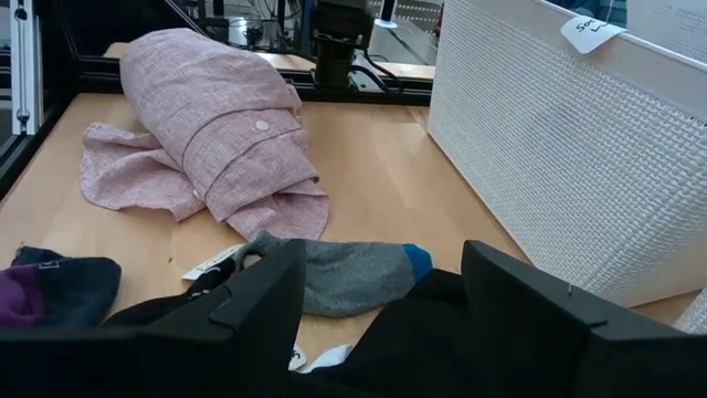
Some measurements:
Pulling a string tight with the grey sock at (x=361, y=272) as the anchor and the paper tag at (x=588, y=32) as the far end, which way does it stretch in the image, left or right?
right
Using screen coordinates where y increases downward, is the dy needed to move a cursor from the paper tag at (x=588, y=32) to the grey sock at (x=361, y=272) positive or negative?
positive
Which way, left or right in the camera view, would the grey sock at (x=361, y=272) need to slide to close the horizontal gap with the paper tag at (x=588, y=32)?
right
